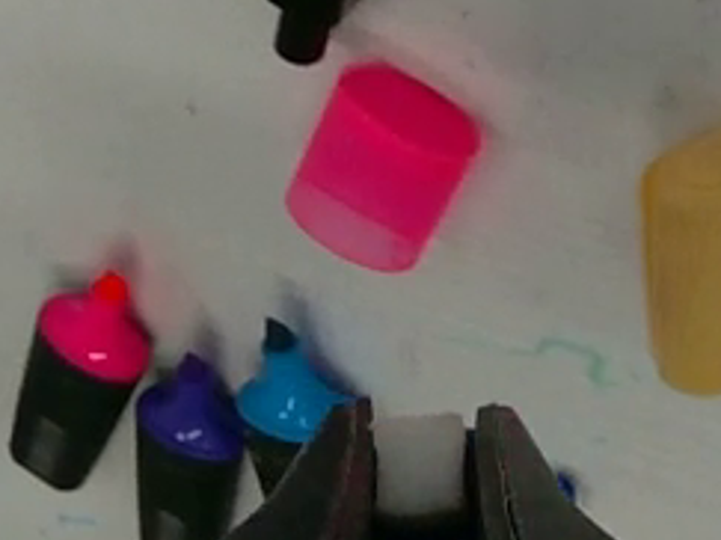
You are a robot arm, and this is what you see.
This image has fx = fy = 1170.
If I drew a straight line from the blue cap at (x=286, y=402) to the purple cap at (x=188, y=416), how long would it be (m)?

0.032

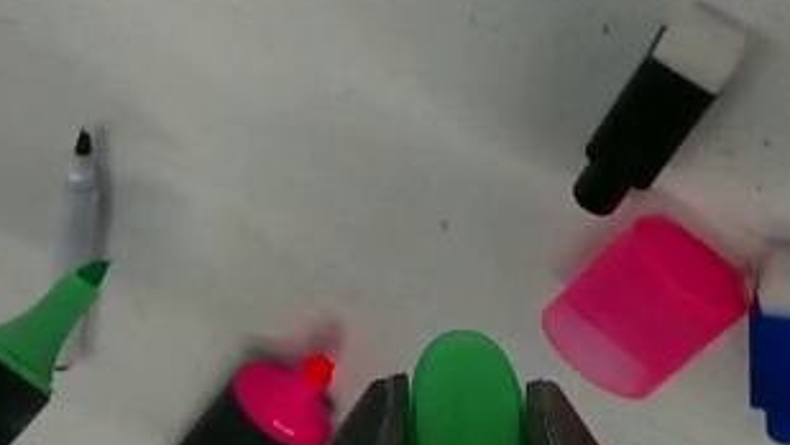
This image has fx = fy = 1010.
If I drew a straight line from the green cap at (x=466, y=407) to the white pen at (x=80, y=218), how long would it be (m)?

0.149

